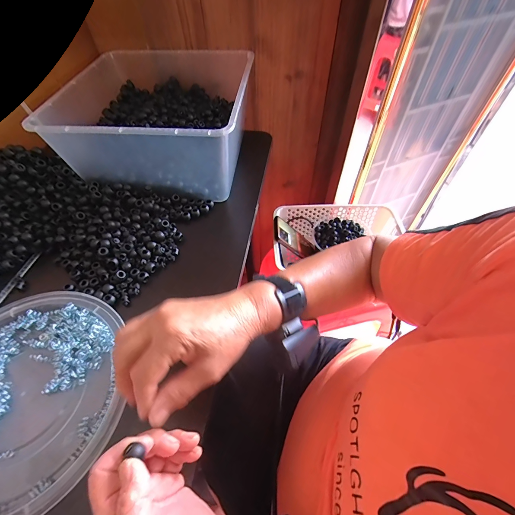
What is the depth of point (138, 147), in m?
0.44
